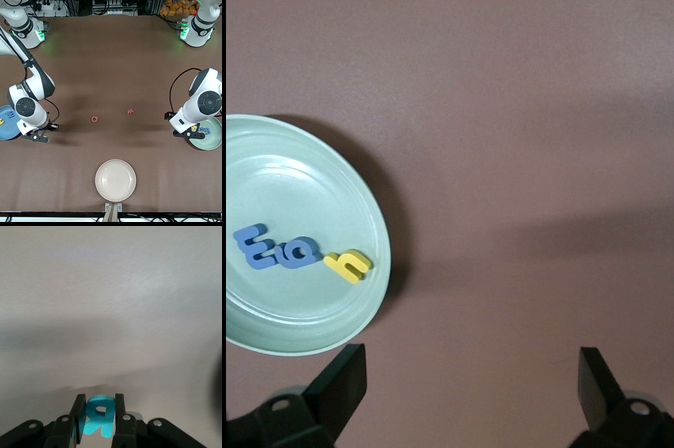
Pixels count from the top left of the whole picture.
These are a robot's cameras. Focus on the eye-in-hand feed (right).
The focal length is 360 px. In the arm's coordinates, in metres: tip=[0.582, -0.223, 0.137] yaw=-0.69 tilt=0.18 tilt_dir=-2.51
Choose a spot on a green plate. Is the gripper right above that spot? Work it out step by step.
Green plate: pixel (250, 327)
Where the gripper would land: (490, 257)
Gap right in the image ≈ -0.213 m
Gap up in the image ≈ -0.059 m
Image right, in the arm's axes = (cos(yaw), sin(yaw)) = (cos(-0.69), sin(-0.69)) = (0.771, -0.637)
Image up, in the arm's axes = (-sin(yaw), cos(yaw)) = (0.637, 0.771)
Move = gap right · image right + gap up · image up = -0.213 · (0.771, -0.637) + (-0.059) · (0.637, 0.771) = (-0.202, 0.090) m
Goal = tip + move = (0.582, -0.223) + (-0.202, 0.090) = (0.380, -0.133) m
Length of the move = √((-0.202)² + 0.090²) = 0.221 m
Lined up (within 0.02 m)? 0.221 ≥ 0.02, so no
